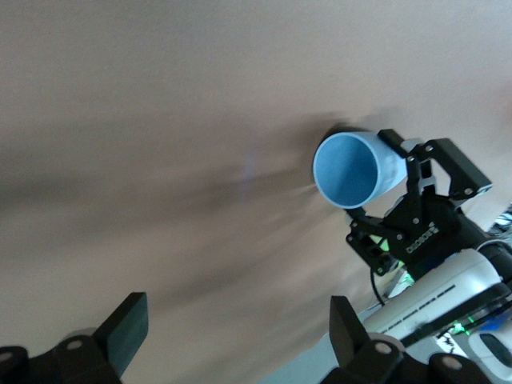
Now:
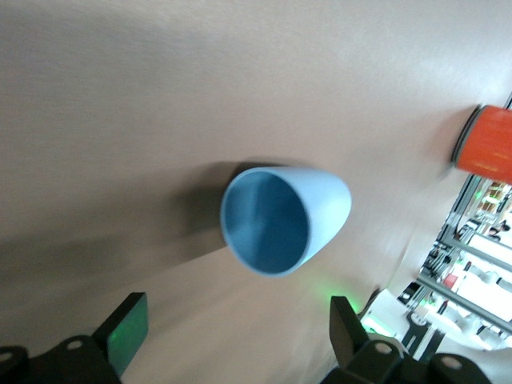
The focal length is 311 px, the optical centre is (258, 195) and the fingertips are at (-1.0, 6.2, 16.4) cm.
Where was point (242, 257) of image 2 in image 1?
[326, 194]
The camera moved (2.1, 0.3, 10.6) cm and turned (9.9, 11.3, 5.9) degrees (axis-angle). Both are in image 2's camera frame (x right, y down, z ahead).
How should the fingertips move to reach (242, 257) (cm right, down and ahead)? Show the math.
In image 1: (326, 194)
Lens distortion: small
Corrected for the turn = (326, 194) rotated by (-9.9, -11.3, -5.9) degrees = (266, 244)
Parallax in x = 266 − 242 = 24 px
Pixels from centre = 266 − 258 = 8 px
Depth = (focal length × move right − pixels from centre × move ahead) / parallax = (311 × 2.1 − 8 × 10.6) / 24 = (653.1 − 84.8) / 24 = 568.3 / 24 = 23.7 cm
Right of the camera = (x − centre x) × depth / focal length = (242 − 258) × 23.7 / 311 = -1.2 cm
Down from the camera = (y − centre y) × depth / focal length = (257 − 195) × 23.7 / 311 = 4.7 cm
Offset = (right, down, depth) − fingertips = (-1.2, 4.7, 23.7) − (-1.0, 6.2, 16.4) = (-0.2, -1.5, 7.3) cm
Would the fingertips close on that exact spot? no
